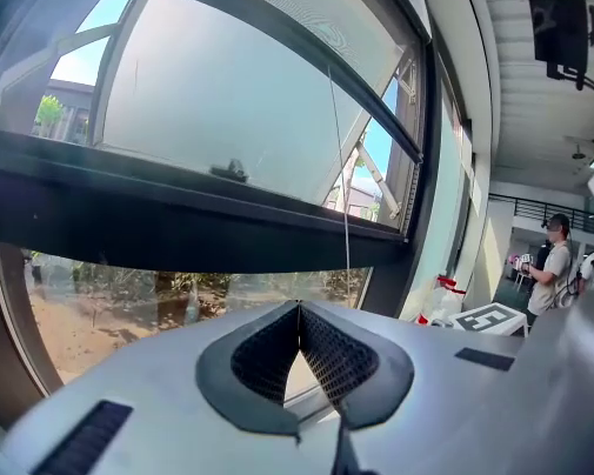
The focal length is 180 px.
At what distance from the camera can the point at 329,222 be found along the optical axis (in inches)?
9.93

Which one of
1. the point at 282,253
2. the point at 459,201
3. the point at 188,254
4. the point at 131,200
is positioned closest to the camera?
the point at 131,200

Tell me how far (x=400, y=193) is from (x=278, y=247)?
17.99 inches

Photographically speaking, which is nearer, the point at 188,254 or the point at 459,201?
the point at 188,254

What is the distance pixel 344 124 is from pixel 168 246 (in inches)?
26.53

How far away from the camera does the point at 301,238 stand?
0.789ft

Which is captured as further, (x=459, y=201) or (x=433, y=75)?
(x=459, y=201)

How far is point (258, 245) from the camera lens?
8.12 inches

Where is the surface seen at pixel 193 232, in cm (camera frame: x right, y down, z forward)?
(-10.0, -0.3, 15.7)

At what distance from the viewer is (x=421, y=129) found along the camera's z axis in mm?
410

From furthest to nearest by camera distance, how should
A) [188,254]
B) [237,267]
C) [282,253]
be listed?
[282,253], [237,267], [188,254]

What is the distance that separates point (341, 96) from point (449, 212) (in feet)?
4.90

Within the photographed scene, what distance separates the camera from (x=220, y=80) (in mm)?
324

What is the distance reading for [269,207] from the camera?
0.627 feet

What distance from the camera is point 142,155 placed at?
34.4cm

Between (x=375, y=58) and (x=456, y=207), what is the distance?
5.824ft

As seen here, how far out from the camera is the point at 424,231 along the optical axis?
0.47 metres

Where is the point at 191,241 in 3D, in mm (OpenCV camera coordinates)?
(-103, 6, 160)

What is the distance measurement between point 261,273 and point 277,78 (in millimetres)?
514

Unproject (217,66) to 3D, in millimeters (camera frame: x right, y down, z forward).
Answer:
(-200, -417, 297)

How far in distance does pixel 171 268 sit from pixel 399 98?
2.625 ft

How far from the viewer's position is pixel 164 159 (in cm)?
37.8

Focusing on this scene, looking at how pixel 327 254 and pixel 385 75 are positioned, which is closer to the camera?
pixel 327 254
